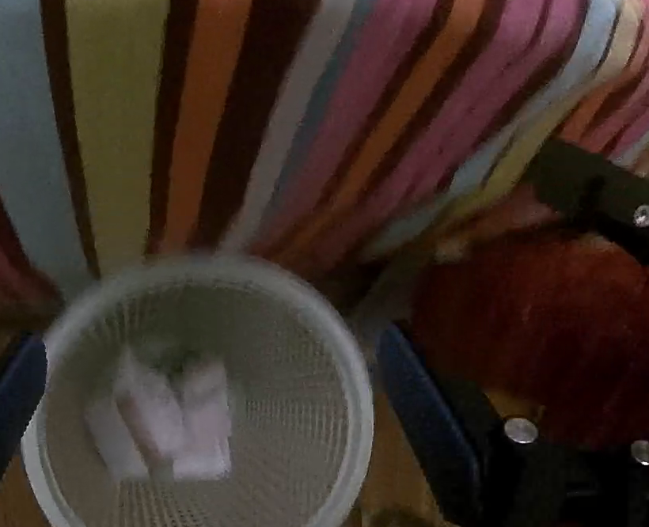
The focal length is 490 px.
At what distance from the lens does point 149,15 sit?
119mm

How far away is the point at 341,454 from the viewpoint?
365mm

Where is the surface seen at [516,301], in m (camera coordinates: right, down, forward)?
(0.160, 0.033, 0.381)

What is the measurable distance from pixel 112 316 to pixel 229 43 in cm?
26.2

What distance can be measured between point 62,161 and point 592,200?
17.9 centimetres

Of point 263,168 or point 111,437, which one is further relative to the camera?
point 111,437

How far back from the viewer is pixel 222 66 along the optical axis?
151 millimetres

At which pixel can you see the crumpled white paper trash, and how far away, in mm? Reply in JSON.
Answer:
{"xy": [167, 414], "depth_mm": 447}

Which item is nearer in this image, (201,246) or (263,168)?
(263,168)

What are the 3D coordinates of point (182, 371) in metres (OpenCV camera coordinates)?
(-0.140, 0.112, 0.472)

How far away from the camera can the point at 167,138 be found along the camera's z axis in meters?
0.18

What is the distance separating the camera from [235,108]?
17.4 centimetres

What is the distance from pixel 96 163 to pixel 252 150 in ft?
0.22

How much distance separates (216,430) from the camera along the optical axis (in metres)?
0.48

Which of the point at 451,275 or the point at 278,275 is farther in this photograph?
the point at 451,275

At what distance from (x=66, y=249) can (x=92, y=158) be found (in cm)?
8.7

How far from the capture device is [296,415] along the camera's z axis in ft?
1.42

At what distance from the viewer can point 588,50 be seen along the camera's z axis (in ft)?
0.71

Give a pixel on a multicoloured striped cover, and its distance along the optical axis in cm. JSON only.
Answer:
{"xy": [115, 14], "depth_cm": 11.4}
